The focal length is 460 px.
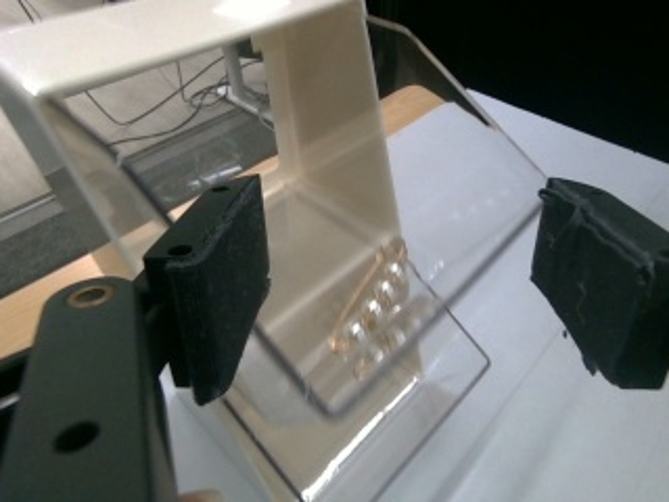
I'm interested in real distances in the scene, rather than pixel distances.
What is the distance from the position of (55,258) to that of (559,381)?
1.457m

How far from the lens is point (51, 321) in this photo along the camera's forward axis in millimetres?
70

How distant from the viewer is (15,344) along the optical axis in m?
0.407

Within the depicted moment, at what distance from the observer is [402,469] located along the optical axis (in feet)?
0.957

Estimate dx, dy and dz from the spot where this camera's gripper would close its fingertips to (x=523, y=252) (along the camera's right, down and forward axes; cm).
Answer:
(17.0, 0.6, 32.0)

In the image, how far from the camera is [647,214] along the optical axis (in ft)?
1.506

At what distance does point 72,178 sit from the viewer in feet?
0.488

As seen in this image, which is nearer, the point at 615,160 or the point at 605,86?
the point at 615,160

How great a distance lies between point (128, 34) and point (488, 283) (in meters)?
0.333

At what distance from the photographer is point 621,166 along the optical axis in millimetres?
523

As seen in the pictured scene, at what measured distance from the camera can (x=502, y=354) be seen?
1.142 ft

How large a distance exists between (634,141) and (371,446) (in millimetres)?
1226

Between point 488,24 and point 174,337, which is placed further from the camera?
point 488,24

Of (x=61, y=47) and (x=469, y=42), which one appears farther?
(x=469, y=42)

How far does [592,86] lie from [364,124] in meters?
1.210

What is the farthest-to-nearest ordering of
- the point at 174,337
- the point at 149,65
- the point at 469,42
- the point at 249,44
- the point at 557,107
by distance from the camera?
the point at 469,42 > the point at 557,107 > the point at 249,44 > the point at 149,65 > the point at 174,337

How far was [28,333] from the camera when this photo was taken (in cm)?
41.3

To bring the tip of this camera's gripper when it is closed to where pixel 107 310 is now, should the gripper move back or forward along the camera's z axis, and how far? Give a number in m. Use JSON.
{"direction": "back", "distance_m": 0.035}

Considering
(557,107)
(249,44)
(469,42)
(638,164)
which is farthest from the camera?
(469,42)

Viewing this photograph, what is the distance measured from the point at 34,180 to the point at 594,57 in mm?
1818

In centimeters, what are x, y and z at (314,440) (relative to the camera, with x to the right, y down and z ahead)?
(-1.3, 12.6, 30.4)

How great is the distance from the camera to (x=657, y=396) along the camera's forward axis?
316 millimetres

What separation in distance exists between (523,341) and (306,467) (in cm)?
19.3

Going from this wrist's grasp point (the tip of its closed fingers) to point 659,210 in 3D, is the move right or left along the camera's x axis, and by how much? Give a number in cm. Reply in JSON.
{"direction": "right", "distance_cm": 34.1}

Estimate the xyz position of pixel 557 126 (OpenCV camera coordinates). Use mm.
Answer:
(304, -170, 593)

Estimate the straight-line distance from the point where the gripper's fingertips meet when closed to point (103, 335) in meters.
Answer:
0.063

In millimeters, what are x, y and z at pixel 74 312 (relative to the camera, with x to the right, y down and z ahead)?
(-39, 9, 72)
